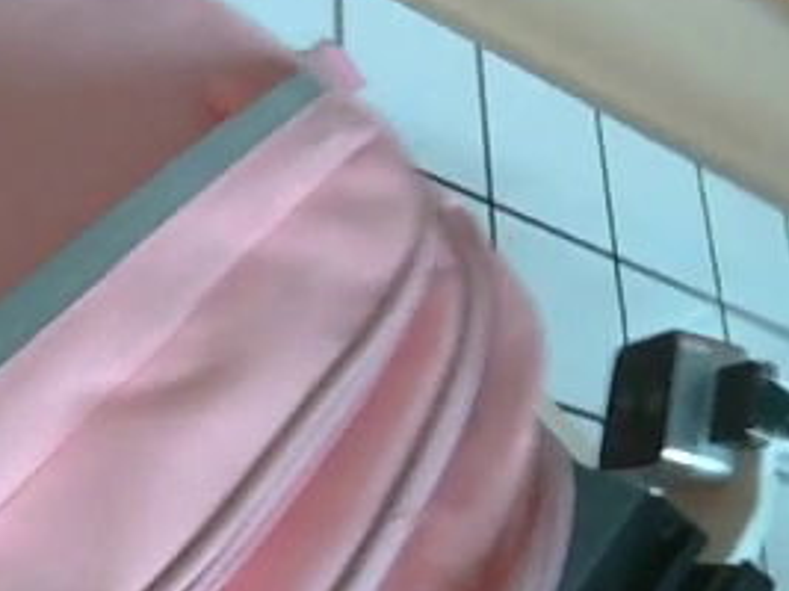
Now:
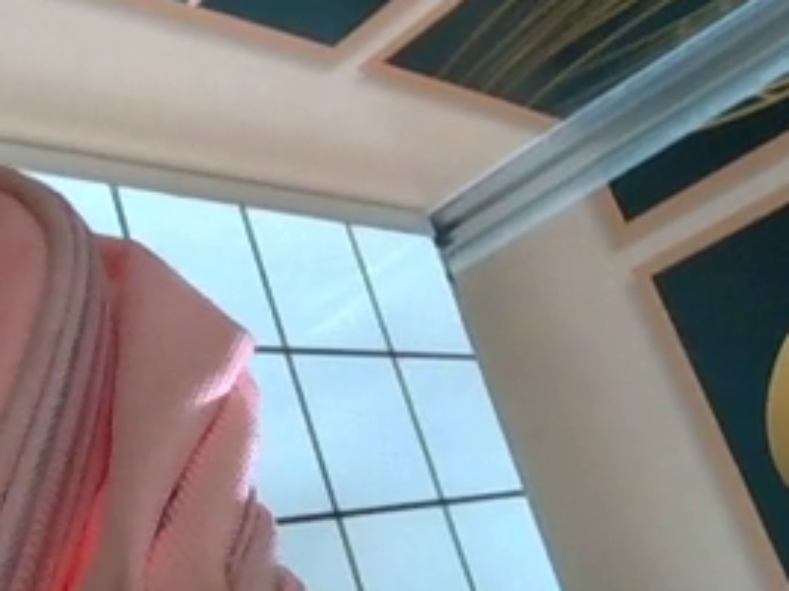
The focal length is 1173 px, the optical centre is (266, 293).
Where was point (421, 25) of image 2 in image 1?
out of view
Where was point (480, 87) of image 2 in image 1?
out of view
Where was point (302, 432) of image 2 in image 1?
hidden
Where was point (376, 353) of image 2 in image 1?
out of view
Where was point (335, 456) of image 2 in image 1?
hidden
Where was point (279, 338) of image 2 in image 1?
[716, 292]
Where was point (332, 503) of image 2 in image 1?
hidden
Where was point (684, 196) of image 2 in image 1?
out of view
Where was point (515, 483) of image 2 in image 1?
out of view
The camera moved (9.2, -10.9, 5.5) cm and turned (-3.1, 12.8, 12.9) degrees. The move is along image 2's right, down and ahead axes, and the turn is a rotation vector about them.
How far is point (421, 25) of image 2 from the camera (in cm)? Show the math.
In image 1: out of view, so can't triangulate
Depth by eye ≈ 65.9 cm
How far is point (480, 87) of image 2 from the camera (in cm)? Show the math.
In image 1: out of view, so can't triangulate
Depth by eye ≈ 74.9 cm
